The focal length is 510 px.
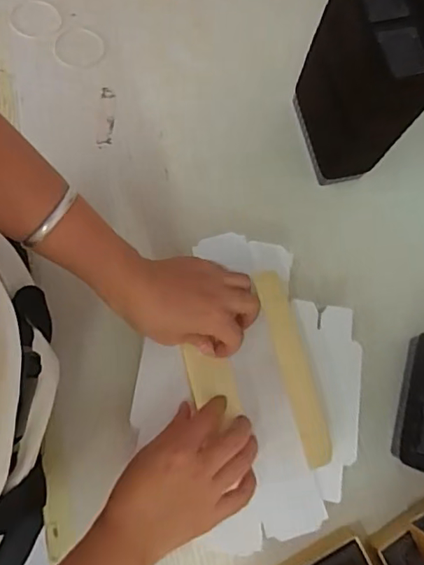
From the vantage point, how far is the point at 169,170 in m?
0.529

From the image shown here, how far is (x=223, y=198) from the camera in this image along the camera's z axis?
0.532 metres

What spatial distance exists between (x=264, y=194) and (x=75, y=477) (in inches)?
12.58

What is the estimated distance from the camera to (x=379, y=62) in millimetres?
354

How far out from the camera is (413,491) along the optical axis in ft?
1.598

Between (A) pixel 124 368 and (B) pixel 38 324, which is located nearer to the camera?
(B) pixel 38 324

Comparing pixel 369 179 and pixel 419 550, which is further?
pixel 369 179

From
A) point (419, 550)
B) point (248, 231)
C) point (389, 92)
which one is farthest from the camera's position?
point (248, 231)

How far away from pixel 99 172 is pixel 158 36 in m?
0.179

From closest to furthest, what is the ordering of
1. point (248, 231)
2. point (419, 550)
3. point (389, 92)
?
point (389, 92)
point (419, 550)
point (248, 231)

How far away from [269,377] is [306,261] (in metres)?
0.123

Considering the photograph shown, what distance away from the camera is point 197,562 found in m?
0.472

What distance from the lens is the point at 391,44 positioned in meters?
0.349

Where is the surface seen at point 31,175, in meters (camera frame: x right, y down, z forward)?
(-0.118, -0.070, 0.321)

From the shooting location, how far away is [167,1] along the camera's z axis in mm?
560

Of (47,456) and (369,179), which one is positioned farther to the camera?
(369,179)

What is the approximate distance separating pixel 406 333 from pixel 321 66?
0.885 feet

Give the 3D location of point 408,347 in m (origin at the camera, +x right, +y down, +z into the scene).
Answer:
(0.188, 0.057, 0.508)

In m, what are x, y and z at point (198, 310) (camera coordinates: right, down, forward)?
(-0.011, 0.019, 0.414)

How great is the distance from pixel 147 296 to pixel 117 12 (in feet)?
1.204

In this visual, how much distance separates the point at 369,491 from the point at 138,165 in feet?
1.231

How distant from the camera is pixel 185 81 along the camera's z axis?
1.787ft

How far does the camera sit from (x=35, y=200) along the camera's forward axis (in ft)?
1.087
